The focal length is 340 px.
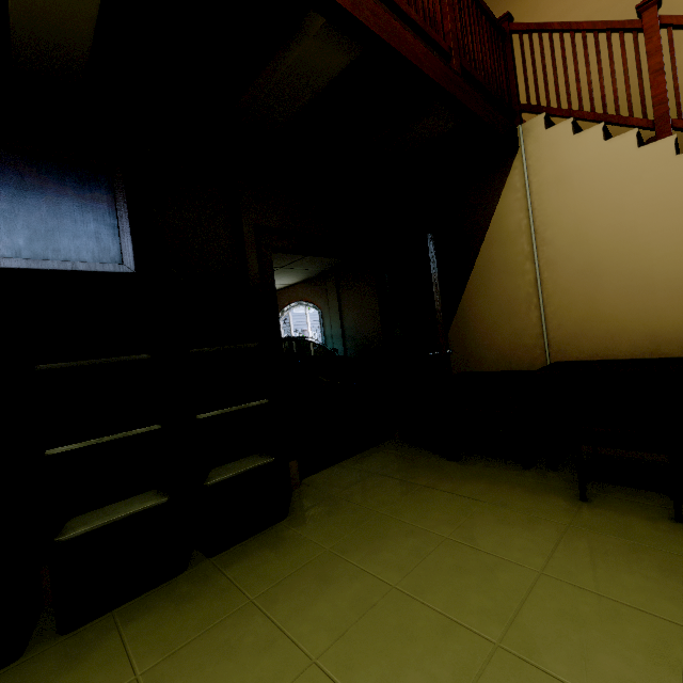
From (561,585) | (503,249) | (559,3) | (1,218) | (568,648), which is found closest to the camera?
(568,648)

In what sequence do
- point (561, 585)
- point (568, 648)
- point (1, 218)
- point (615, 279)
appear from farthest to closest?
point (615, 279), point (1, 218), point (561, 585), point (568, 648)

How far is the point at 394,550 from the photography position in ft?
6.41

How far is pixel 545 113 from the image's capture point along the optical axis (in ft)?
9.87

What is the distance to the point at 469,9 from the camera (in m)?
2.75

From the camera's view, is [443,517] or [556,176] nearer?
[443,517]

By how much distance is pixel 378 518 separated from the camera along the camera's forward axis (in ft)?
7.61

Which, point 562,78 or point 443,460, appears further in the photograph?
point 562,78

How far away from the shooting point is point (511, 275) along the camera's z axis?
332 centimetres

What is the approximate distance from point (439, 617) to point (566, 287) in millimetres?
2747

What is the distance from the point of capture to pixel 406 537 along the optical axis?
6.76 feet

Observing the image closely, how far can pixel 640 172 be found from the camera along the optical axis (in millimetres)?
2588

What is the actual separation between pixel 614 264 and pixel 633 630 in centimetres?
250

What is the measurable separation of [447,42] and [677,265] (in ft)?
7.57

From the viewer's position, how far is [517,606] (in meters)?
1.47

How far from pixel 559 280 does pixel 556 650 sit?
270 centimetres

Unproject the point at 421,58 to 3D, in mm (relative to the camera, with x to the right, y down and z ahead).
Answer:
(485, -1727, 2082)

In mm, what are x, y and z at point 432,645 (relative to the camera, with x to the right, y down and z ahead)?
(357, 1188, 1336)

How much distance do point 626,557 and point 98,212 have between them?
346cm

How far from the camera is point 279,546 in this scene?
83.5 inches

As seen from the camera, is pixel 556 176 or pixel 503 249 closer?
pixel 556 176

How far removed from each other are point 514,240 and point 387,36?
2110 mm

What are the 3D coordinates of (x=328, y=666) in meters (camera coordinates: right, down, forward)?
(-0.05, 1.24, 1.30)
